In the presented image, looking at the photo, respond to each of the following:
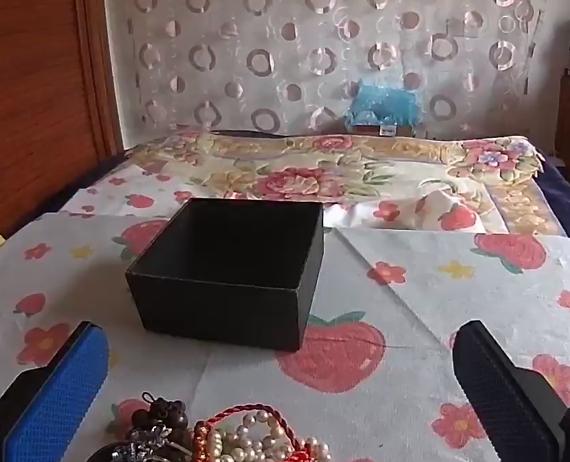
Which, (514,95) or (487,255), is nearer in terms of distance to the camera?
(487,255)

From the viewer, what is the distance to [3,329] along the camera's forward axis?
1.040 feet

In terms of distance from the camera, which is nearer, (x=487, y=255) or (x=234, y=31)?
(x=487, y=255)

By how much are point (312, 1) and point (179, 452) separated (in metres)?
2.109

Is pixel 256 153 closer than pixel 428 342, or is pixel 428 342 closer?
pixel 428 342

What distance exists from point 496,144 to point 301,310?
1316 millimetres

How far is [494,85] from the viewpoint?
1.875 m

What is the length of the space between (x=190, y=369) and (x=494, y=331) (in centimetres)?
22.8

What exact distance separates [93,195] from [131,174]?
18.9cm

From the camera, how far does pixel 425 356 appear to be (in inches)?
11.05

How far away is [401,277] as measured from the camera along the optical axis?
0.364m

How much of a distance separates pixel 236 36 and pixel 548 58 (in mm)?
1652

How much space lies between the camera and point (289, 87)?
2.122 metres

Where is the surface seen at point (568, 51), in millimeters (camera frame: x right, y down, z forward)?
(1497, -920, 1705)

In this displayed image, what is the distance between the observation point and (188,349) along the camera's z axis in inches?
11.94

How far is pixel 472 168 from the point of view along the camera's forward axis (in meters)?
1.257

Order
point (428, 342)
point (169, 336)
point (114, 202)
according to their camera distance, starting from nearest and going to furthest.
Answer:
point (428, 342) → point (169, 336) → point (114, 202)

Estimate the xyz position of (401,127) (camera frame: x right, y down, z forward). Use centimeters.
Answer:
(57.1, -50.2, 197.0)

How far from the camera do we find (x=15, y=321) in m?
0.327

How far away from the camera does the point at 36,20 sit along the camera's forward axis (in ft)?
3.195

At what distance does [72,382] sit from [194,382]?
0.202 m

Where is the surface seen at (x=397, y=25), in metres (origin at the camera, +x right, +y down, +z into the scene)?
(0.563, -1.018, 1.884)

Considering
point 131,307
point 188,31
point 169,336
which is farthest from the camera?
point 188,31
